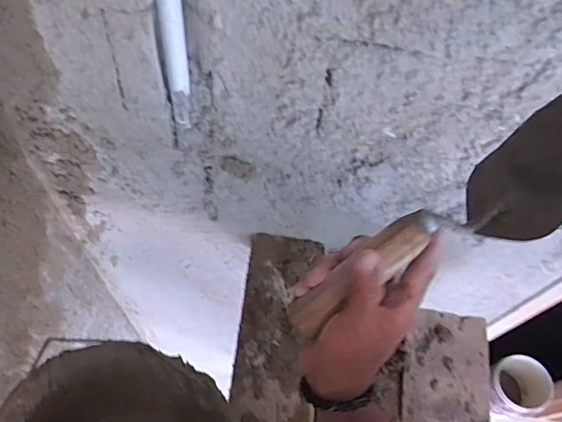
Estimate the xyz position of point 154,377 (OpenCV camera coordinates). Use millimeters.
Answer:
(-140, 183, 520)

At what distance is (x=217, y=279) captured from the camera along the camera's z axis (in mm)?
933

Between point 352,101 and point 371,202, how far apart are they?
17.8 cm

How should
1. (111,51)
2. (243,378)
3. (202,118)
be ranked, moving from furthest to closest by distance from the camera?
(243,378) → (202,118) → (111,51)

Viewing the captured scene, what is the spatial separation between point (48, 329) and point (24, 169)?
0.277 metres

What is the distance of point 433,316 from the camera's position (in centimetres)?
70.9

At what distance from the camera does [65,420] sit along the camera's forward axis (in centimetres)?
49.3

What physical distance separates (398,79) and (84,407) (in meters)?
0.467

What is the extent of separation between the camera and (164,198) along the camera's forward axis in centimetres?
71.7

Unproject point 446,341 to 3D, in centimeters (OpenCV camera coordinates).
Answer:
(23.3, 18.7, 70.0)

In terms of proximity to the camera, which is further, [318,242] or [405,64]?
[318,242]

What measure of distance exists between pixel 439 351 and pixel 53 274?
60.2cm

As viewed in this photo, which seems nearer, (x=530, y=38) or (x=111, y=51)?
(x=530, y=38)

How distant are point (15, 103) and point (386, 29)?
0.432 meters

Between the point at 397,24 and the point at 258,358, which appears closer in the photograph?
the point at 397,24

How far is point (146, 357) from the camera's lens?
50.9cm

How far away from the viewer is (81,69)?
1.760 ft

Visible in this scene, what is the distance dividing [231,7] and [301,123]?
0.526 feet

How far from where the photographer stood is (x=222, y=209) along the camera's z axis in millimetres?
720

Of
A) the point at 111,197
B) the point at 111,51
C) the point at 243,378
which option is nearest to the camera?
the point at 111,51

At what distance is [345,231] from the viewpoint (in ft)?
2.402

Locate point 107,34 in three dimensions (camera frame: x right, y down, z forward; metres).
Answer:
(-0.170, -0.169, 0.495)

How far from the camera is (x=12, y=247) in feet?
2.072
